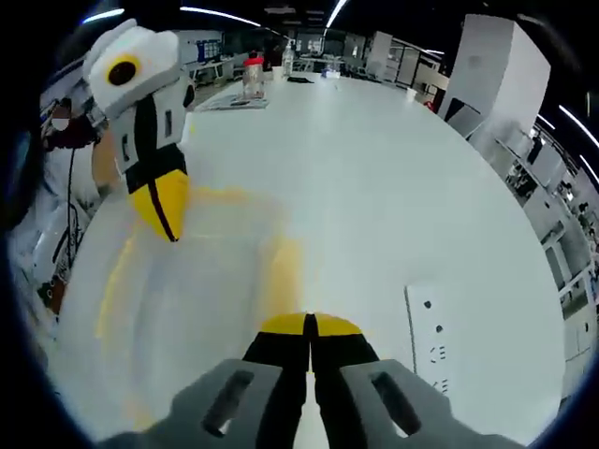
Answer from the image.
For the point at (276, 322) and the table at (375, 168), whose distance to the camera is larger? Return JSON.
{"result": "table at (375, 168)"}

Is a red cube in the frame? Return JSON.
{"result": false}

Check whether the distance from the camera to the power strip is below 0.3m. Return JSON.
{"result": true}

